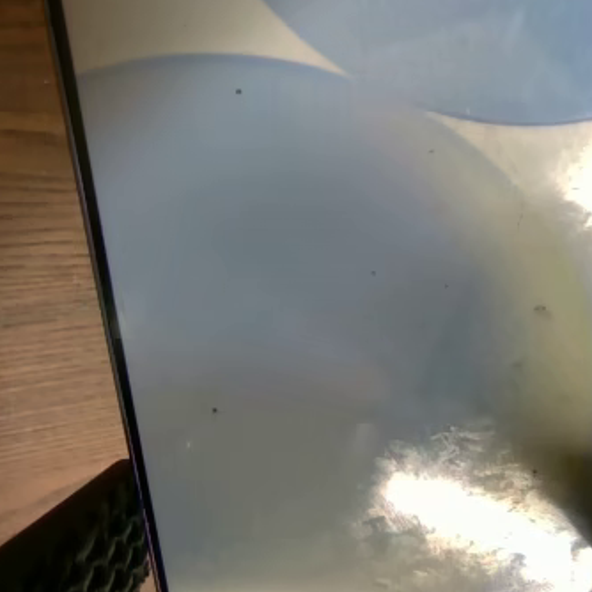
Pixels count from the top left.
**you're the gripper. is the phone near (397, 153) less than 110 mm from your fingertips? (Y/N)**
Y

